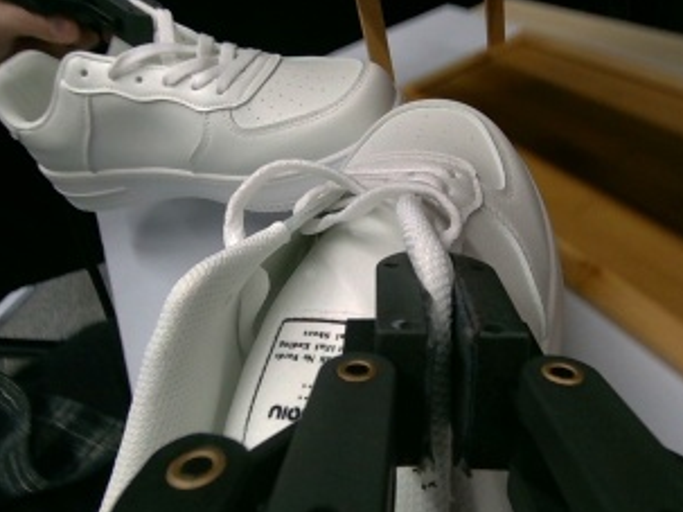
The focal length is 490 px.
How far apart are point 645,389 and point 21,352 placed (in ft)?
4.52

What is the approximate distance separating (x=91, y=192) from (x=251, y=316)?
270 millimetres

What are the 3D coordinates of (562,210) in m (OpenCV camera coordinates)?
(0.147, -0.030, 0.314)

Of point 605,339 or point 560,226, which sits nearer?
point 605,339

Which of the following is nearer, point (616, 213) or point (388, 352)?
point (388, 352)

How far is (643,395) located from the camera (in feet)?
0.72

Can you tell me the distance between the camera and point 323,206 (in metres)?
0.16

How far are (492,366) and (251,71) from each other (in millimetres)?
271

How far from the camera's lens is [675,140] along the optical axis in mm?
331

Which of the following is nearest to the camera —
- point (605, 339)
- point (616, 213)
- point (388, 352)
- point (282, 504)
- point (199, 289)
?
point (282, 504)

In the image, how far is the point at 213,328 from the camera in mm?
115

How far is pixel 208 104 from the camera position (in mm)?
285

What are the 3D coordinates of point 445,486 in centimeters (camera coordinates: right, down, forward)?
(1.7, 3.8, 8.0)

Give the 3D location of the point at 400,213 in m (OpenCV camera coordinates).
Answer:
(0.017, -0.012, 0.138)

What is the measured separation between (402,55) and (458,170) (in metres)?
0.44

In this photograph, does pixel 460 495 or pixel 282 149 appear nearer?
pixel 460 495

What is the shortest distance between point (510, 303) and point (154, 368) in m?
0.07

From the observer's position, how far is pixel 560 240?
0.29 meters

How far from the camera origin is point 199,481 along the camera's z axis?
5.3cm

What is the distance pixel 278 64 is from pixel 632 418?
29.6 cm

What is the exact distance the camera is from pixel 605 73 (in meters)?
0.42

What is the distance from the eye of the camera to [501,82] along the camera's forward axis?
456 mm

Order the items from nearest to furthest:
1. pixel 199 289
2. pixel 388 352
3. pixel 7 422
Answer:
1. pixel 388 352
2. pixel 199 289
3. pixel 7 422
